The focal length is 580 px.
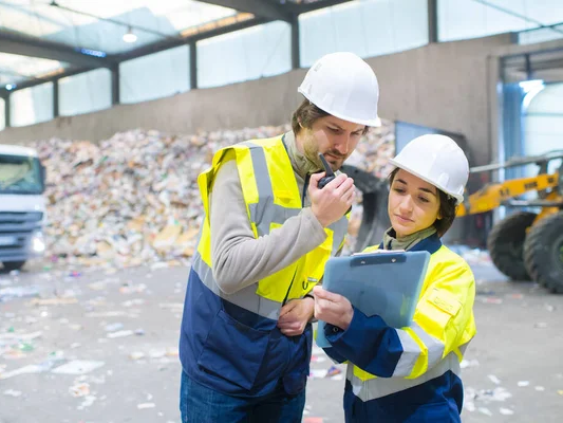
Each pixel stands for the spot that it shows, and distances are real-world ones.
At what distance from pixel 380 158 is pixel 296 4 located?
589 centimetres

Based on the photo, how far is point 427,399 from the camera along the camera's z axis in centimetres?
166

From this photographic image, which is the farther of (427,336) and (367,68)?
(367,68)

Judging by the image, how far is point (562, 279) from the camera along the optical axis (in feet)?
25.6

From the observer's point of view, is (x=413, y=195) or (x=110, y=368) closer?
(x=413, y=195)

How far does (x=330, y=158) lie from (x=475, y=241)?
1236cm

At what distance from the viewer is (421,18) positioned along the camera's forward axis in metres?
14.6

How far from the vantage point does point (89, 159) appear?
57.0ft

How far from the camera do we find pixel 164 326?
20.9 ft

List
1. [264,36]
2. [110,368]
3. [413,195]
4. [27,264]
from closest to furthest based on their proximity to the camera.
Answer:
[413,195] < [110,368] < [27,264] < [264,36]

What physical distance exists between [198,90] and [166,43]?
2.10 m

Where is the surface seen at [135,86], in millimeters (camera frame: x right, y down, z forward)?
(-5529, -4748, 21969)

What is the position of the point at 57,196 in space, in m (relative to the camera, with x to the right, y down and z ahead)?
(-6.24, -0.43, 16.14)

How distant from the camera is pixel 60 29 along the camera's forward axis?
17903 mm

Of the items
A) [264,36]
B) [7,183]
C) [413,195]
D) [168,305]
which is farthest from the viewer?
[264,36]

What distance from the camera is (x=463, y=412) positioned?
12.5 ft

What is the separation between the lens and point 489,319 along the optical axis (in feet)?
21.4

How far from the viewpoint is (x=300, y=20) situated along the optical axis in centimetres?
1708

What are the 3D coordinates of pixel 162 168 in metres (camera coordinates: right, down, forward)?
(-3.27, -1.17, 15.86)

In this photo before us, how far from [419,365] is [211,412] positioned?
61cm

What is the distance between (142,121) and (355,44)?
360 inches

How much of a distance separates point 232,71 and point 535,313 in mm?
14277

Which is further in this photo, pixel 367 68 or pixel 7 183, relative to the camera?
pixel 7 183
